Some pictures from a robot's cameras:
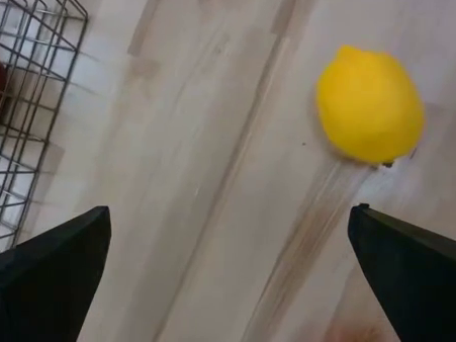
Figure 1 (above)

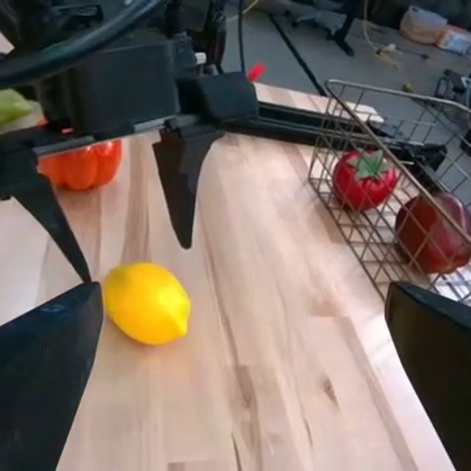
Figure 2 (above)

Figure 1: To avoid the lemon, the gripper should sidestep left.
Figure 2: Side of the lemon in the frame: left.
